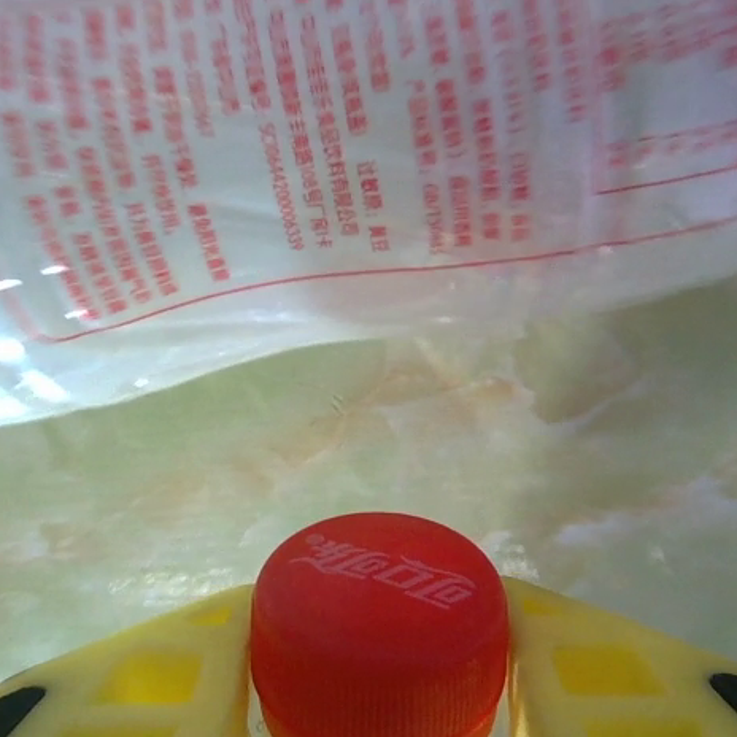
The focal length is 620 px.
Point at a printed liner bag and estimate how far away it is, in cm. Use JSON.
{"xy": [327, 150], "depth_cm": 6.0}
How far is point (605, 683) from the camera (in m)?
0.07
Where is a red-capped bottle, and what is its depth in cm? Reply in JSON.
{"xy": [378, 613], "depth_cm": 7.0}
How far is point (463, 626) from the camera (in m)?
0.07
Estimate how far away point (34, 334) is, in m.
0.07
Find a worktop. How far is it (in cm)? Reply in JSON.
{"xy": [327, 451], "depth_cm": 12.8}
